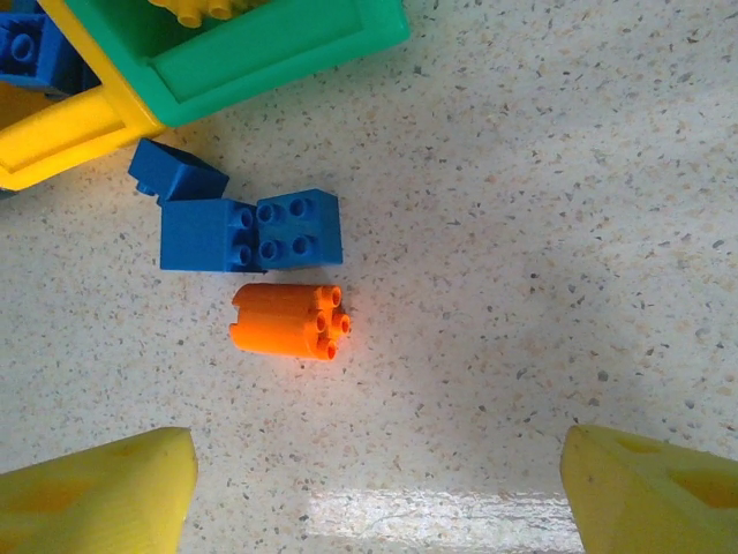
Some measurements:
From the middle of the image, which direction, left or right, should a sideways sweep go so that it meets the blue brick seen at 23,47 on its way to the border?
Left.
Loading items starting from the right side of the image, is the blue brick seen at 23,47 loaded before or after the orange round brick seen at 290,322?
After.
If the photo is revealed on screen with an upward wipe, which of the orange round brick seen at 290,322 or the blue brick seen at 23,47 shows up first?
The orange round brick.
